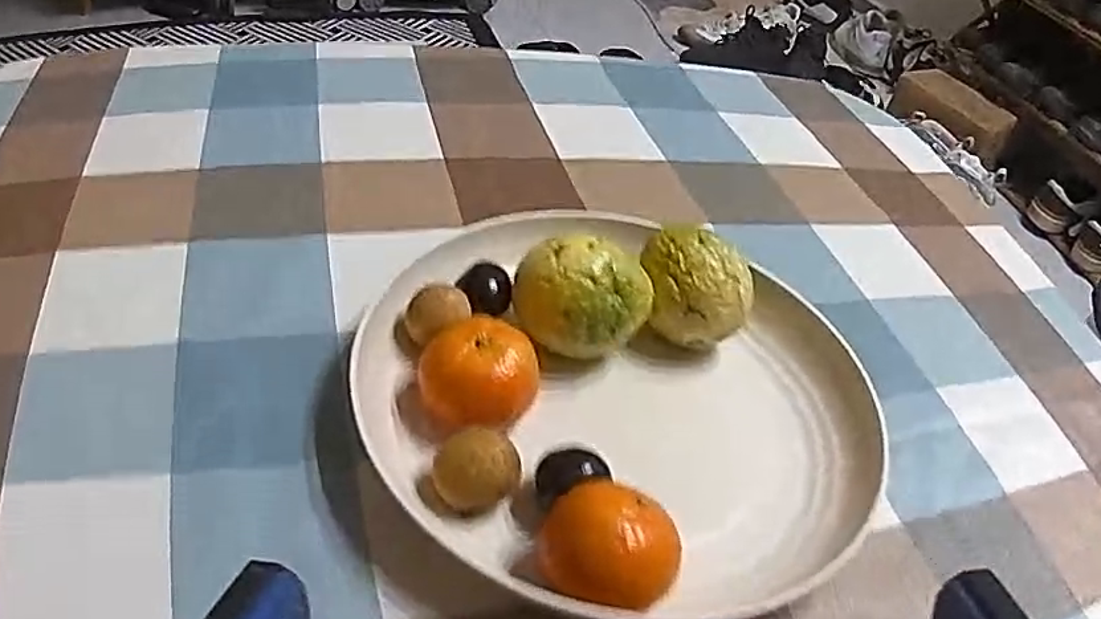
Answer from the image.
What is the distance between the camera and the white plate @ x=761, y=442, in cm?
36.1cm.
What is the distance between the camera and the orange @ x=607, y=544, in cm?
26.0cm.
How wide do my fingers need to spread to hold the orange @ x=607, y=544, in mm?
47mm.
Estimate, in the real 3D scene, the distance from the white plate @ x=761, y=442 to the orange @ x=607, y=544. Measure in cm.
12.4cm.
